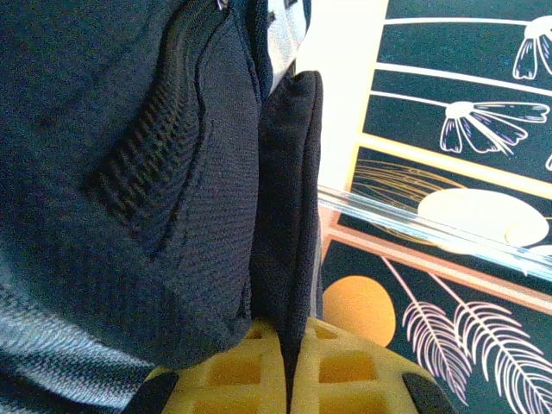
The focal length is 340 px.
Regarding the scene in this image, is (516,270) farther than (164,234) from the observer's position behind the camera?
Yes

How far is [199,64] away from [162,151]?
0.117ft

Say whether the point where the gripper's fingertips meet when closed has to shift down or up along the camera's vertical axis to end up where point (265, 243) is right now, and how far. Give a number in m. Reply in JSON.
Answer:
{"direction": "up", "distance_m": 0.024}

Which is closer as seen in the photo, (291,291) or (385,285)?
(291,291)

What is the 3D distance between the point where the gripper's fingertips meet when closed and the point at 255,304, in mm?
10

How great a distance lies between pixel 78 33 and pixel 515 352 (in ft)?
3.07

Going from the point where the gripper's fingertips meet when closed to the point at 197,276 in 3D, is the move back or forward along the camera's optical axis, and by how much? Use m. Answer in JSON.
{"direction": "back", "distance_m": 0.021}

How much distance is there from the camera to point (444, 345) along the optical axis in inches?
29.67

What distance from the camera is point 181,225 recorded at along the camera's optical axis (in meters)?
0.07

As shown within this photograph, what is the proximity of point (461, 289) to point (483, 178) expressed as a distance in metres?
0.30

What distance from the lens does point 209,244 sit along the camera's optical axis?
0.08 metres

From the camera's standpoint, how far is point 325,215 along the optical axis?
2.951ft

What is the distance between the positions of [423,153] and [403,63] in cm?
20.7

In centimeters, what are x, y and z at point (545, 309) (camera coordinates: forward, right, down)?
(75.5, 60.6, 22.4)

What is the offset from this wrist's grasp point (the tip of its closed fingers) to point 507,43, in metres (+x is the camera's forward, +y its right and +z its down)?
(0.301, 0.271, -0.228)

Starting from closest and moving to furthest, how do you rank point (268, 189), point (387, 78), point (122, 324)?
point (122, 324) < point (268, 189) < point (387, 78)

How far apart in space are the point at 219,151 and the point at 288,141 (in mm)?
39

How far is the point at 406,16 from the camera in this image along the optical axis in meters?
0.41

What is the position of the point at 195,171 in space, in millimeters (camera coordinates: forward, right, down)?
(80, -19, -9)

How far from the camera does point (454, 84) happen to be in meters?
0.47

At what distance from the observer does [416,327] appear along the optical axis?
775mm

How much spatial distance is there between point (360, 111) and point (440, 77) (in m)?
0.15

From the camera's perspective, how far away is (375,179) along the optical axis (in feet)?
2.53

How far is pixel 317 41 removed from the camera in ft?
1.63

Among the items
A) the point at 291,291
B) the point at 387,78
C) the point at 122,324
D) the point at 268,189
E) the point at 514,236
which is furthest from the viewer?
the point at 514,236

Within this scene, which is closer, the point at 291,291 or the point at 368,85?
the point at 291,291

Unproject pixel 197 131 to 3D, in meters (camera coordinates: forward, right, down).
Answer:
(0.085, -0.019, -0.019)
